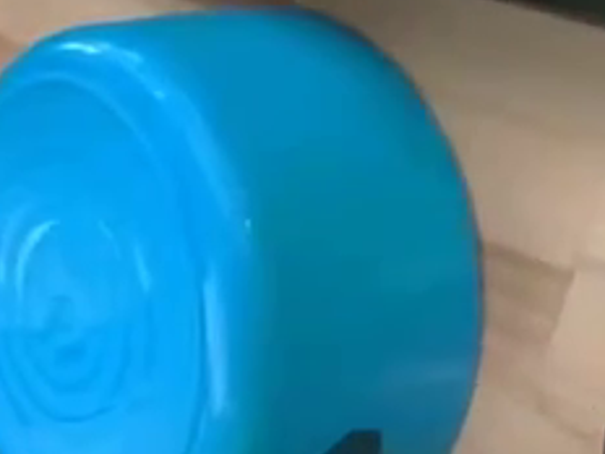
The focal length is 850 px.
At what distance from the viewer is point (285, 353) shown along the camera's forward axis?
0.127m

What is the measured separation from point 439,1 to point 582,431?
0.079 m

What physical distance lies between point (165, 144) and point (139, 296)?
0.024 meters

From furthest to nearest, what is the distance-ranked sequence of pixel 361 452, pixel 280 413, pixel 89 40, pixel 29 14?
pixel 29 14, pixel 89 40, pixel 280 413, pixel 361 452

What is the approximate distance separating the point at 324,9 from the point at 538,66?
0.162ft

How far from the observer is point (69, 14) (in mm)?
233

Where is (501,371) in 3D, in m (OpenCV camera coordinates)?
(0.035, 0.026, 0.145)

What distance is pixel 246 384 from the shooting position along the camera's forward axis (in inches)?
4.94

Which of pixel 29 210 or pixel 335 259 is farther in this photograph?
pixel 29 210

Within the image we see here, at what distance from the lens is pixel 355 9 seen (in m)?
0.165

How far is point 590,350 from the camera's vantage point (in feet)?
0.435

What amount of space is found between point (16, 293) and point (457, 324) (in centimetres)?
8.3

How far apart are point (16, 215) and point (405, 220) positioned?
74 millimetres

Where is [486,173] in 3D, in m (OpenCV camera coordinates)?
(0.032, -0.009, 0.146)

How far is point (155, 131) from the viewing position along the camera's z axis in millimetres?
137

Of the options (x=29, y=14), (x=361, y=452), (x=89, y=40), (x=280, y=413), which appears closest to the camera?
(x=361, y=452)

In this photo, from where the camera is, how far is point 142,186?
0.138m

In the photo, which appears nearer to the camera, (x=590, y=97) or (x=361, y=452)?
(x=361, y=452)

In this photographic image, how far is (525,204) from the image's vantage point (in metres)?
0.141

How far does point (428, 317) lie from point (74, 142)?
0.218 ft

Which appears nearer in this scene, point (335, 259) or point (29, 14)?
point (335, 259)

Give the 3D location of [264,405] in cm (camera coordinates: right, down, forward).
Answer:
(-0.5, 2.7, 12.6)

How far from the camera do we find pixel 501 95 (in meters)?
0.143
